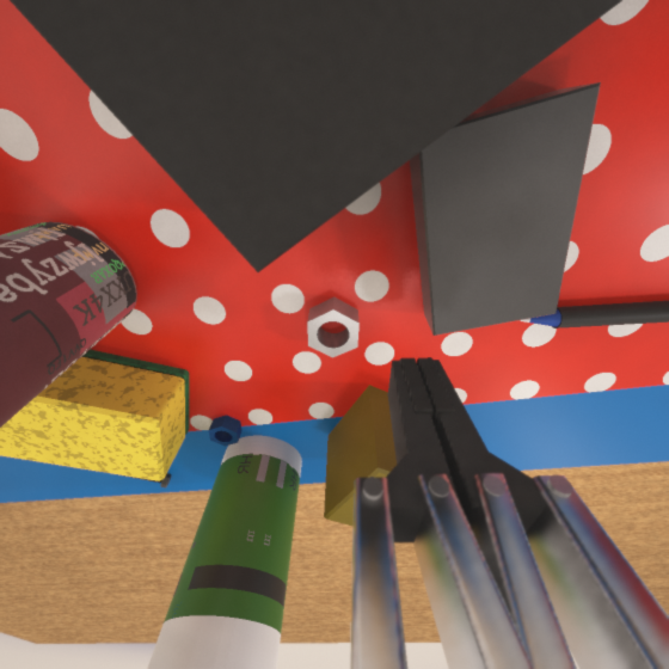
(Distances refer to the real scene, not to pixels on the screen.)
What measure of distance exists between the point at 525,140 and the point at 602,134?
45mm

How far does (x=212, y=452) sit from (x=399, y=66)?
0.834ft

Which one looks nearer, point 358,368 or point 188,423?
point 358,368

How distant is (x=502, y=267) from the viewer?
12.1 centimetres

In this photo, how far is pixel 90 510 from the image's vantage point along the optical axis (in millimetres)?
1610

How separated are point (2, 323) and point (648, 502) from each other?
222.7 cm

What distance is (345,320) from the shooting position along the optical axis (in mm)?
147

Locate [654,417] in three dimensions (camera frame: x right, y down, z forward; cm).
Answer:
(21.5, 5.6, 20.1)

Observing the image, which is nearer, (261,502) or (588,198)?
(588,198)

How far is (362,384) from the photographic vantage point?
18.9 cm

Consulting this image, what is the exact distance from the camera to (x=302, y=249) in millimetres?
140

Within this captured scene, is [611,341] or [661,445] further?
[661,445]

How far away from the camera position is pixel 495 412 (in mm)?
202

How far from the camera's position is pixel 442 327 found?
0.454ft

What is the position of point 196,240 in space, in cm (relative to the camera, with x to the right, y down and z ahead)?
(-6.4, -4.4, 13.9)

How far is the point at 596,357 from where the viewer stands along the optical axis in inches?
6.81
